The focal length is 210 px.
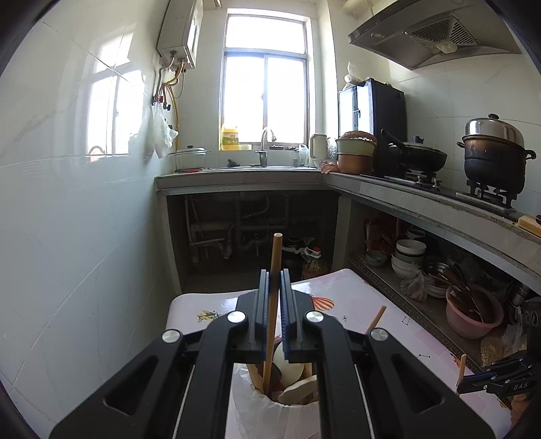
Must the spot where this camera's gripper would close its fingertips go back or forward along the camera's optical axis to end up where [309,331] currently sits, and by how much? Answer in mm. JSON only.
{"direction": "back", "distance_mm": 57}

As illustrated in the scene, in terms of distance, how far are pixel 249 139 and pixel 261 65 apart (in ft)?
2.479

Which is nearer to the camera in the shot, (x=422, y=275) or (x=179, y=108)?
(x=422, y=275)

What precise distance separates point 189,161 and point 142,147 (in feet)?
1.662

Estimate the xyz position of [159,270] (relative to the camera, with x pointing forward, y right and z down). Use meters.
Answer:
(0.974, -0.591, 0.225)

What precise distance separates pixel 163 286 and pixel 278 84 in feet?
6.015

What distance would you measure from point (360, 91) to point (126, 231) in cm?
147.6

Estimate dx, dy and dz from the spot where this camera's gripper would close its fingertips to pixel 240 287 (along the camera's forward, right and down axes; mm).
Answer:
(1246, -210, 377)

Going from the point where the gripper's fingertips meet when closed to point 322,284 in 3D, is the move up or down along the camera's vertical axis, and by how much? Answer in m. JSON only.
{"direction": "down", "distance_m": 0.140}

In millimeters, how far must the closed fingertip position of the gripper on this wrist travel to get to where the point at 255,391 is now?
126

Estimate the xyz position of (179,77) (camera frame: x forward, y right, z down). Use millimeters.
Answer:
(935, -557, -919)

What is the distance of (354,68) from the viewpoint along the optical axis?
109.1 cm

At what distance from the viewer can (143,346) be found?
23.81 inches

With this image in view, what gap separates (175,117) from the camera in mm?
1264

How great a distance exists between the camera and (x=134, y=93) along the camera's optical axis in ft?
1.902

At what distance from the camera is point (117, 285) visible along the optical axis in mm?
528

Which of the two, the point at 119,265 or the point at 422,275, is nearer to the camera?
the point at 119,265

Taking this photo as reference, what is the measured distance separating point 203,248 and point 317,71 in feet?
6.065

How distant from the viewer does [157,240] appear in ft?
3.225

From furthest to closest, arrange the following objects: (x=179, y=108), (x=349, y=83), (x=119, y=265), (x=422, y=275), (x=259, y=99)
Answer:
(x=259, y=99), (x=179, y=108), (x=349, y=83), (x=422, y=275), (x=119, y=265)

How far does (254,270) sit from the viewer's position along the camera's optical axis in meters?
1.610

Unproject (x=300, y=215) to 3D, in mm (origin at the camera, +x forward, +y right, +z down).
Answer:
(1560, 224, -94)

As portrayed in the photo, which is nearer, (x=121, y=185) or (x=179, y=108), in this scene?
(x=121, y=185)

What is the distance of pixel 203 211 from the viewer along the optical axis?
1.588 metres

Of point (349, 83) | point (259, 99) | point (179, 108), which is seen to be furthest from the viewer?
point (259, 99)

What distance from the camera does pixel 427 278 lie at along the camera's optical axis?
62.6cm

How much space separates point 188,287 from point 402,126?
181.2cm
